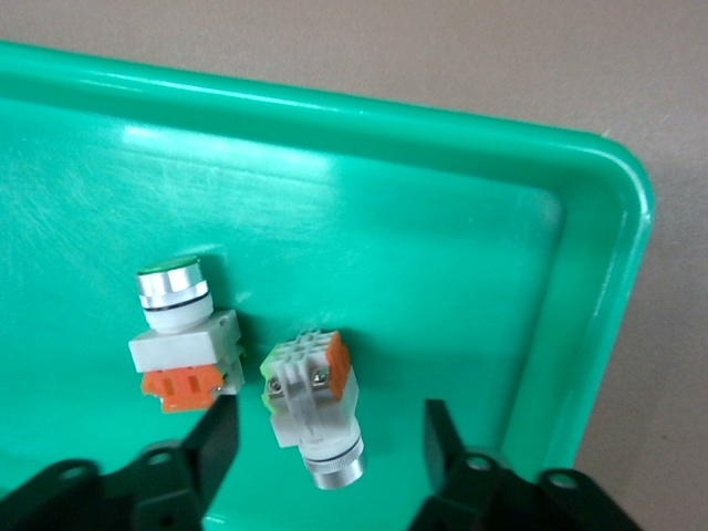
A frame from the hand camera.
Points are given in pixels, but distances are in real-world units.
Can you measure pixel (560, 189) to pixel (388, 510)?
18cm.

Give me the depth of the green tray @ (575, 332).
17cm.

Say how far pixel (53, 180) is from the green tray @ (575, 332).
24cm.

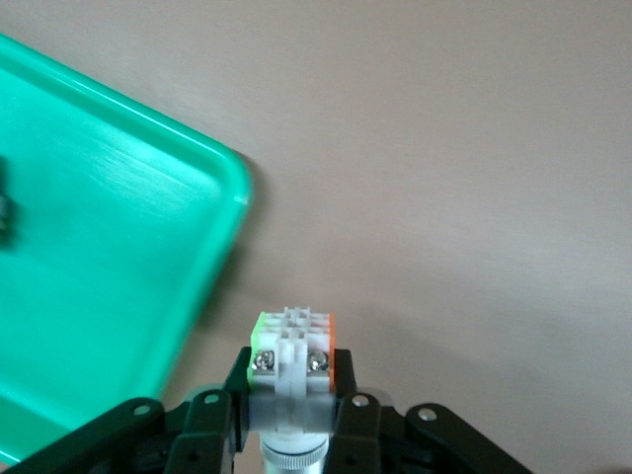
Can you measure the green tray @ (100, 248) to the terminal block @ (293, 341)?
19cm.

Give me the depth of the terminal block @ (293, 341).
13cm.

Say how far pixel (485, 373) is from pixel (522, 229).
10cm.

